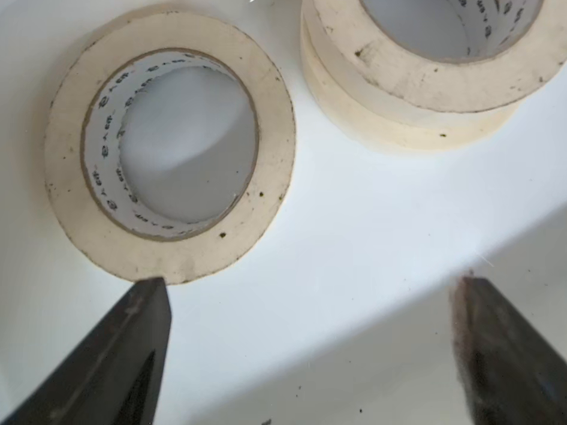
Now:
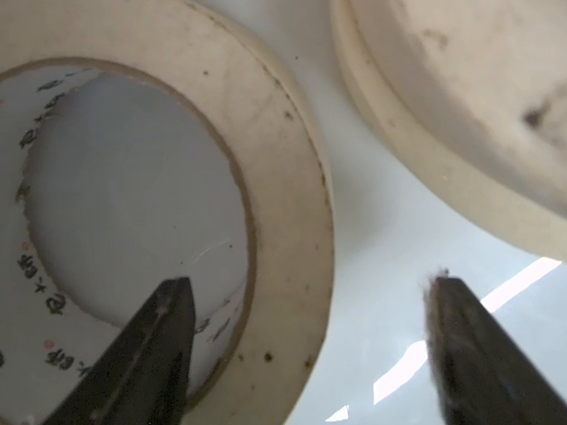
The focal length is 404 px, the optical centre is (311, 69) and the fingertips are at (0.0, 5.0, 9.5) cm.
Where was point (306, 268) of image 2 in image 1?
[282, 151]
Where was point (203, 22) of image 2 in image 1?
[241, 35]
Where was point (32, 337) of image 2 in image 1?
[127, 204]
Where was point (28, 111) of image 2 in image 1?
[136, 83]
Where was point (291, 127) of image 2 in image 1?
[278, 84]
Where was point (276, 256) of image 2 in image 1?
[268, 144]
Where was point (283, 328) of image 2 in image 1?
[269, 179]
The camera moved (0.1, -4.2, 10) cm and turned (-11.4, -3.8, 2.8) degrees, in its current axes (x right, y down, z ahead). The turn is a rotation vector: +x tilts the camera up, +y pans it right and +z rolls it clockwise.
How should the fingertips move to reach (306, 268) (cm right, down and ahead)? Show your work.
Match in image 1: (282, 151)
Lens distortion: small
Corrected for the turn = (282, 151) rotated by (11.4, 3.8, -2.8) degrees = (311, 70)
Shift in y = 70 - 268 = -198 px
Pixels from centre = 70 - 69 = 1 px
Depth = (focal length * move down - pixels from centre * move ahead) / shift = (404 * (-4.2) - 1 * 10) / (-198) = (-1696.8 - 10) / (-198) = -1706.8 / (-198) = 8.6 cm
Right of the camera ~ -0.1 cm
Down from the camera ~ 4.0 cm
Offset = (right, down, depth) - fingertips = (-0.1, 4.0, 8.6) - (0.0, 5.0, 9.5) = (-0.1, -1.0, -0.9) cm
Between the fingers? maybe
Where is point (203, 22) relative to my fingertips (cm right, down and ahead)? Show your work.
Match in image 1: (241, 35)
Lens distortion: small
Corrected for the turn = (241, 35) rotated by (11.4, 3.8, -2.8) degrees = (263, -45)
Shift in y = -45 - 22 = -67 px
Pixels from centre = -45 - 69 = -114 px
Depth = (focal length * move down - pixels from centre * move ahead) / shift = (404 * (-4.2) - (-114) * 10) / (-67) = (-1696.8 - (-1140)) / (-67) = -556.8 / (-67) = 8.3 cm
Right of the camera = (x - centre x) * depth / focal length = (203 - 311) * 8.3 / 404 = -2.2 cm
Down from the camera = (y - centre y) * depth / focal length = (22 - 69) * 8.3 / 404 = -1.0 cm
Offset = (right, down, depth) - fingertips = (-2.2, -1.0, 8.3) - (0.0, 5.0, 9.5) = (-2.2, -6.0, -1.2) cm
Between the fingers? no
